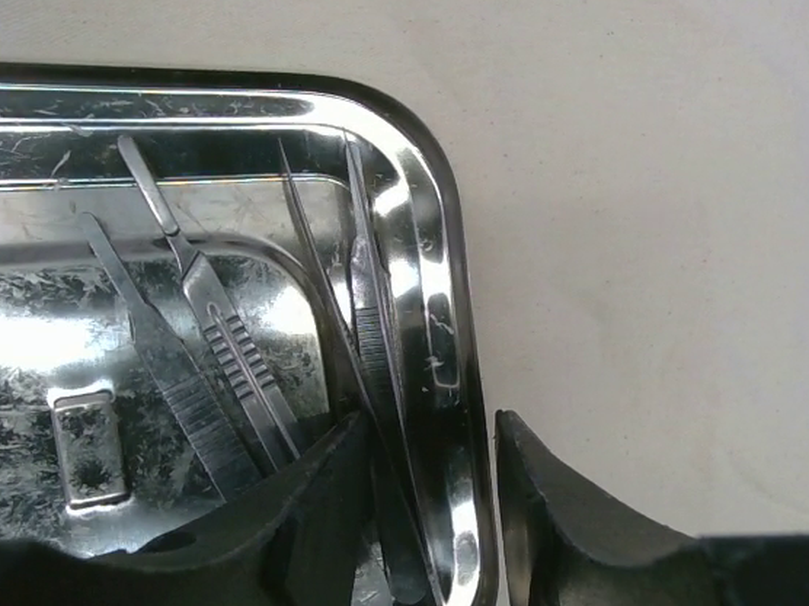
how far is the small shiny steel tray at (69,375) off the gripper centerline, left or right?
79 millimetres to the left
